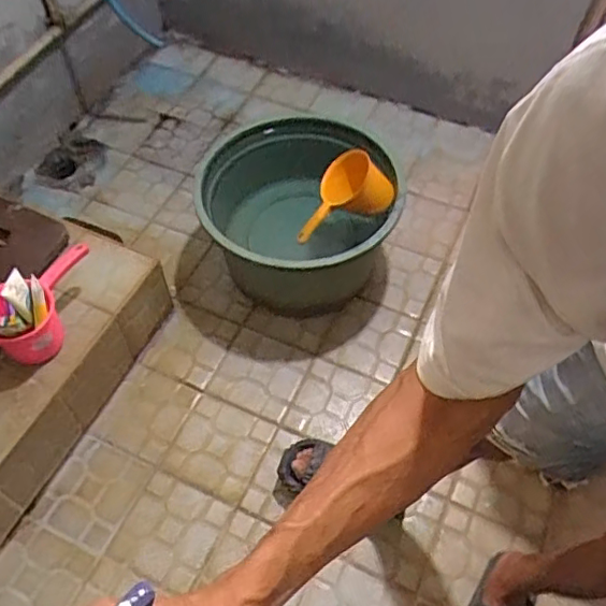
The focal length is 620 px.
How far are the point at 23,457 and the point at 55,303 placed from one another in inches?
12.21

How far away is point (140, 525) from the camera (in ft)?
4.17

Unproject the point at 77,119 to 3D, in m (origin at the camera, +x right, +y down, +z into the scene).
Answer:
(-0.693, -0.564, 1.903)

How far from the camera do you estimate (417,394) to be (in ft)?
1.45

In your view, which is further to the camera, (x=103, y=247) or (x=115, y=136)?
(x=115, y=136)

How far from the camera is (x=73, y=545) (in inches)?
49.63

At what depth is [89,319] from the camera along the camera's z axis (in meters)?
1.34

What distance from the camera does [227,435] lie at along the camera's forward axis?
1.38 meters

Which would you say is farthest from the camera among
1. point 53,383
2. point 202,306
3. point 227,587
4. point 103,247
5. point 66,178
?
point 66,178

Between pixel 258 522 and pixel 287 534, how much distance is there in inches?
36.91

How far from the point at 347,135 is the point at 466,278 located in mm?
1182

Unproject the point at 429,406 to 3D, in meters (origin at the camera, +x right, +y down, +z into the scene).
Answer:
(0.089, 0.073, 0.437)

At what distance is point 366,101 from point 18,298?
127.6 cm

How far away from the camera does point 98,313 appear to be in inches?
53.35

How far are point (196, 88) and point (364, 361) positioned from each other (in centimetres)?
114.0

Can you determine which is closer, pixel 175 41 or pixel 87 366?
pixel 87 366

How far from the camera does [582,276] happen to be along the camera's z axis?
31.4 centimetres

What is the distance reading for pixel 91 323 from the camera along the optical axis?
1341 mm

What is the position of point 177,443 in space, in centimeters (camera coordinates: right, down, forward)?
(-27.8, 31.2, 137.4)

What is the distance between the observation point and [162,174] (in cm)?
182.5

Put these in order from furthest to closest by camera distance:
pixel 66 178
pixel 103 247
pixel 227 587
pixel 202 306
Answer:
pixel 66 178 → pixel 202 306 → pixel 103 247 → pixel 227 587

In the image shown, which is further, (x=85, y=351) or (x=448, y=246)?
(x=448, y=246)

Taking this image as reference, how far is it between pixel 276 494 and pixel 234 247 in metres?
0.54
